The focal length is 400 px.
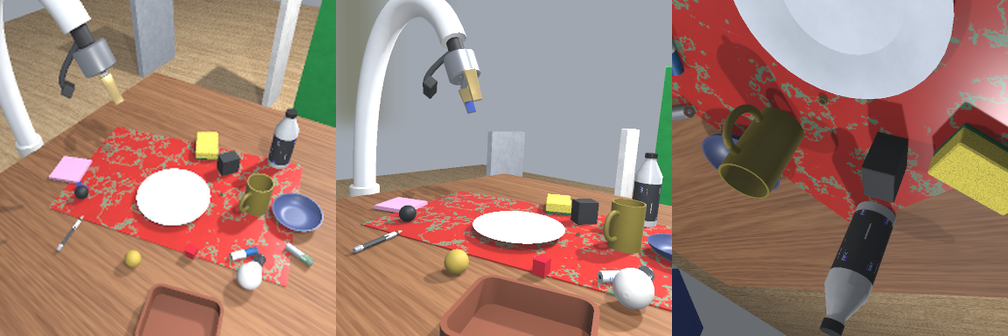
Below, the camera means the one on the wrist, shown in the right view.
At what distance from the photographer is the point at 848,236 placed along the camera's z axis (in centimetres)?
58.1

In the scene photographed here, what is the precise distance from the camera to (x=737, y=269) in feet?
3.750

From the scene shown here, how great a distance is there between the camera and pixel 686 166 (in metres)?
0.755

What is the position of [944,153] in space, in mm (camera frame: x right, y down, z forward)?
(113, -16, 426)

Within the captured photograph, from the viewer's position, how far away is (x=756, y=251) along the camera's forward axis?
972 mm

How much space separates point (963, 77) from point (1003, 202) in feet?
0.517

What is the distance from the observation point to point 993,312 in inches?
103.89

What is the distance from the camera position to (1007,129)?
1.304ft

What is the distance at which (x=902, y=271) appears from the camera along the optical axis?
2.507 feet

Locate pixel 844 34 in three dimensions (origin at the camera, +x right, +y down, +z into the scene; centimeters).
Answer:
(0.5, -12.7, 38.2)

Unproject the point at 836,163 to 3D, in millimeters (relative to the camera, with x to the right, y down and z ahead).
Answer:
(-4, -6, 562)

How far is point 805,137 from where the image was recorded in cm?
54.2

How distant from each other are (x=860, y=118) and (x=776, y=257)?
581 millimetres

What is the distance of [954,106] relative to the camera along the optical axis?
0.401 m
